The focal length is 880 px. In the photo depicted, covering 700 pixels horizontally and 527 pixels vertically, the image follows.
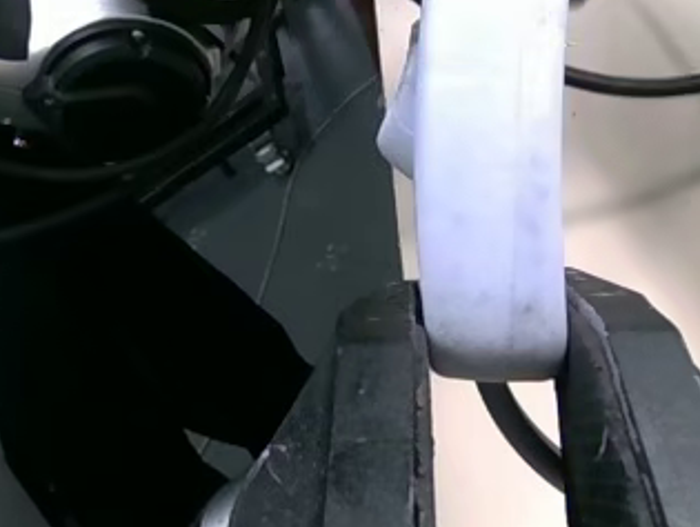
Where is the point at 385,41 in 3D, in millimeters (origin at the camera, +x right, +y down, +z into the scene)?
(17, -105, 411)

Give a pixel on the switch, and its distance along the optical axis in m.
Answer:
(492, 92), 0.082 m

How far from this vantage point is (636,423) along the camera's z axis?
0.222 ft

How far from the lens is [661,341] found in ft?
0.248

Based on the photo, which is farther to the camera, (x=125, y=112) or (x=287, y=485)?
(x=125, y=112)

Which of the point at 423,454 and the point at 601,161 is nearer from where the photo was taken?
the point at 423,454

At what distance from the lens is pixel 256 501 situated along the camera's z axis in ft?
0.221

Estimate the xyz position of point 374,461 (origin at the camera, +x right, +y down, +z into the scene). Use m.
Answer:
(0.002, 0.015, 0.068)

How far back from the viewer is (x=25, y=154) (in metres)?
0.370

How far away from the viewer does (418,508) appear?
0.065 m

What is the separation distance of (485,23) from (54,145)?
30.4cm

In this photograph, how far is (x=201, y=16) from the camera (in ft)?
1.040

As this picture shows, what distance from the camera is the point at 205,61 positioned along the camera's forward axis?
1.076 feet

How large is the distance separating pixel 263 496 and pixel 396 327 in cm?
2.2

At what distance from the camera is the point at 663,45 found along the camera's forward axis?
29.8cm

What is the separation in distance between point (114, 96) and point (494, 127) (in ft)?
0.877
